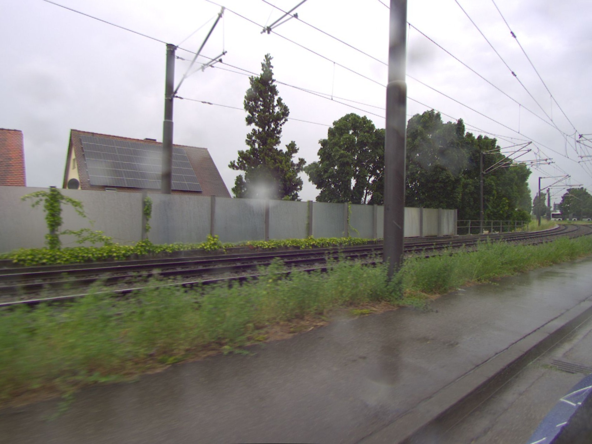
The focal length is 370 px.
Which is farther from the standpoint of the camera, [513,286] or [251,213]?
[251,213]

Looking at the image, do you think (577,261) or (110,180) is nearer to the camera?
(577,261)

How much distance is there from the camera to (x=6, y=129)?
22.3m

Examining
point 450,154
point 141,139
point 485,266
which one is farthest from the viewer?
point 141,139

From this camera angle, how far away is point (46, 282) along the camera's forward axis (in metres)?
6.74

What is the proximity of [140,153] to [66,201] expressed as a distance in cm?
1942

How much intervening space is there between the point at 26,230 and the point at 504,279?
12291 millimetres

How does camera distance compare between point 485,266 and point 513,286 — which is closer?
point 485,266

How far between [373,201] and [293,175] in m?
6.29

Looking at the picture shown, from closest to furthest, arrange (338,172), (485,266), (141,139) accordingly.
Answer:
(485,266), (338,172), (141,139)

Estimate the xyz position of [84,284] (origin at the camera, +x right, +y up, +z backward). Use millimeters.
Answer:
(-4197, -1192, -7097)

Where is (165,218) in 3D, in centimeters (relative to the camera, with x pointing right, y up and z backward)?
(-428, 13, -1188)

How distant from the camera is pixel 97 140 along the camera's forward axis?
1047 inches

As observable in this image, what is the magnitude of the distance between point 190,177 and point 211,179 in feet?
6.39

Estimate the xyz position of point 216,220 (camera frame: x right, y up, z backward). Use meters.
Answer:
(-2.91, 0.06, -13.22)

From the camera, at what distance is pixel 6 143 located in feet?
70.5

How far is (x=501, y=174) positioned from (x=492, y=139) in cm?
927

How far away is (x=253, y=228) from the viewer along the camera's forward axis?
1435 centimetres

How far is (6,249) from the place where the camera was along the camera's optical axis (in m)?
9.05

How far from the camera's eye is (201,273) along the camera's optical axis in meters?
8.95

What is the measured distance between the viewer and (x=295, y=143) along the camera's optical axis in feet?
88.1

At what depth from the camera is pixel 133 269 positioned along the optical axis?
9.23m

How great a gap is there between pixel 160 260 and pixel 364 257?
7.01 m
